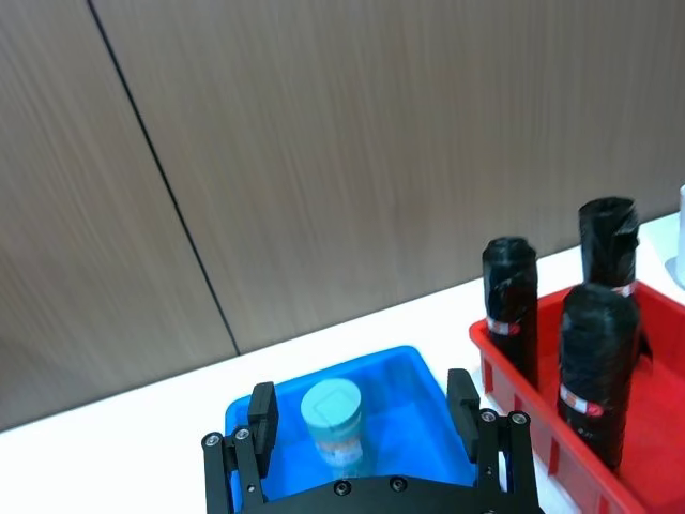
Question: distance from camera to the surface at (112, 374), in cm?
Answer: 49.7 centimetres, roughly.

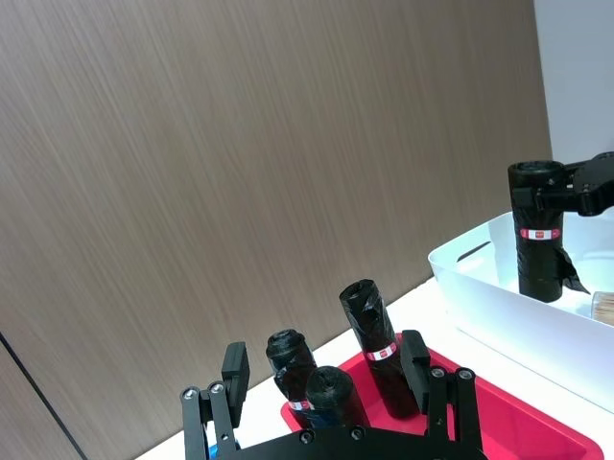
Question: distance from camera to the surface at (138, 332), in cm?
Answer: 49.4 centimetres, roughly.

